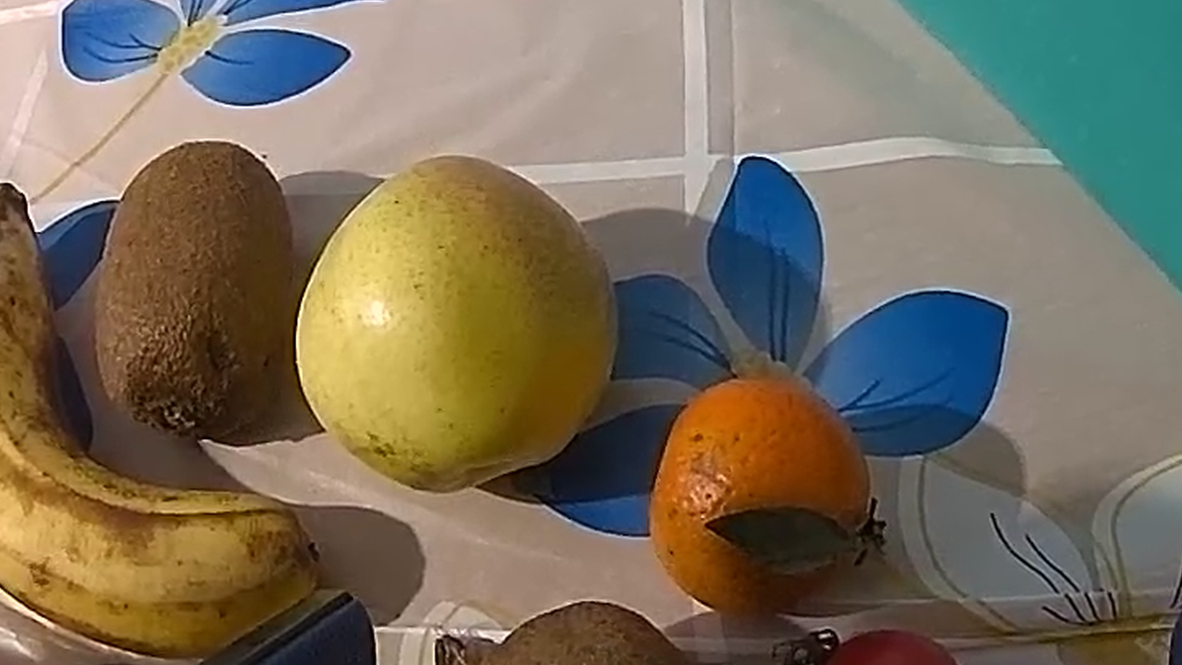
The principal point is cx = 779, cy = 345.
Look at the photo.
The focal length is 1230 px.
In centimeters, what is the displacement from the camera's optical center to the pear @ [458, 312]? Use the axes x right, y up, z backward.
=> -5.3, 0.0, -20.5
